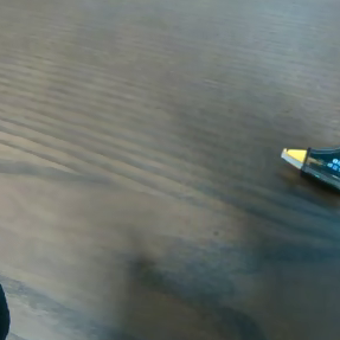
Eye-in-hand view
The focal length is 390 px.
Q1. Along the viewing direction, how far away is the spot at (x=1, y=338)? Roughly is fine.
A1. 10 cm

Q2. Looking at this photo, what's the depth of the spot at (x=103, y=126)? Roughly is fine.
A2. 25 cm

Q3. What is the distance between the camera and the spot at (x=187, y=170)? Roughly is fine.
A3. 23 cm

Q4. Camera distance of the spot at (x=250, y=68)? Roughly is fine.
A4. 27 cm

